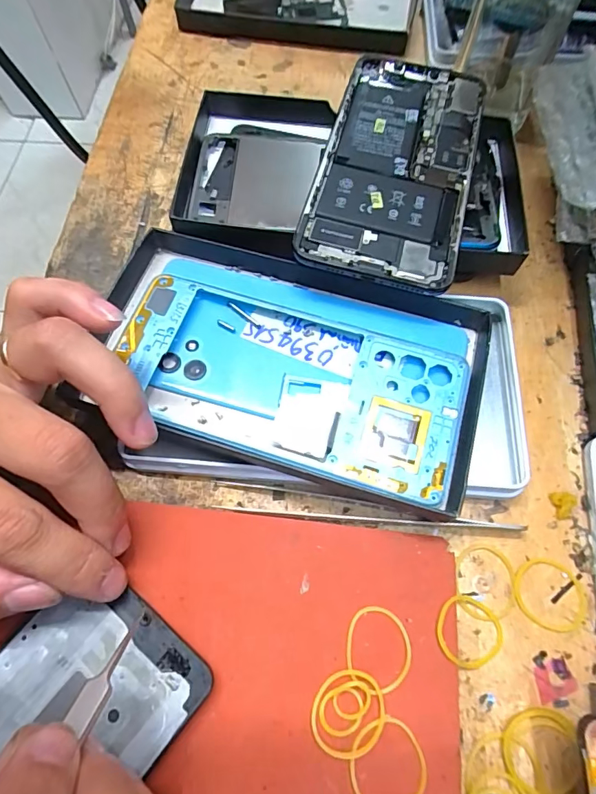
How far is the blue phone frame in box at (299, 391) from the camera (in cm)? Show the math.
Edges: (109, 298), (480, 400)
True size ≈ 18.1 cm
Size in the image = √((480 − 109)² + (400 − 298)²) = 385 px
Focal length ≈ 450 px
Distance = focal length × true size ÷ size in the image = 450 × 18.1 ÷ 385 = 21.2 cm
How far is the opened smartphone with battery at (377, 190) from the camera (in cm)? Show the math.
Edges: (420, 64), (368, 276)
True size ≈ 11.1 cm
Size in the image = √((420 − 368)² + (276 − 64)²) = 218 px
Distance = focal length × true size ÷ size in the image = 450 × 11.1 ÷ 218 = 22.9 cm
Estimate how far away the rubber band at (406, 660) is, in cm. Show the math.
Edges: (383, 607), (383, 694)
True size ≈ 3.4 cm
Size in the image = 694 − 607 = 87 px
Distance = focal length × true size ÷ size in the image = 450 × 3.4 ÷ 87 = 17.6 cm
